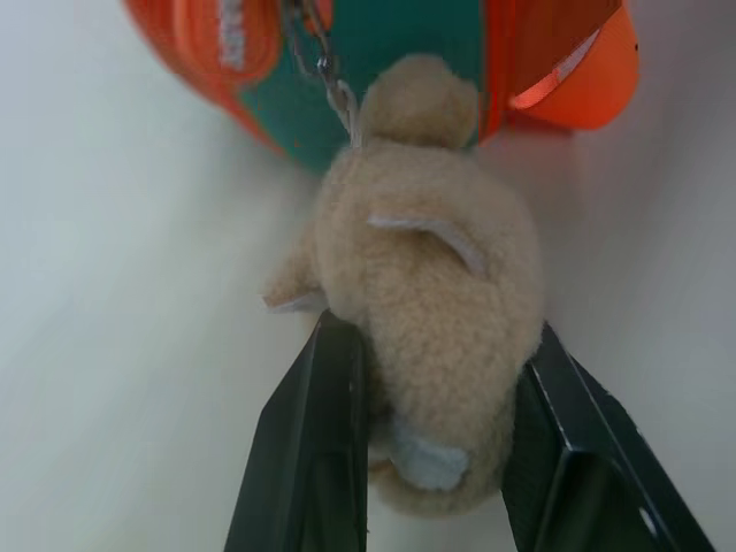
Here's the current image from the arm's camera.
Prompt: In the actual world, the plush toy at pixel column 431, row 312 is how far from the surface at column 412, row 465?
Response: 1.0 inches.

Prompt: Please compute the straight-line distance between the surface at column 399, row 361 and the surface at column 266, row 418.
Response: 0.8 inches.

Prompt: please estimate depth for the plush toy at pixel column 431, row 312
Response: 2.7 inches.

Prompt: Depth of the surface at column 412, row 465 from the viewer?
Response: 2.8 inches.

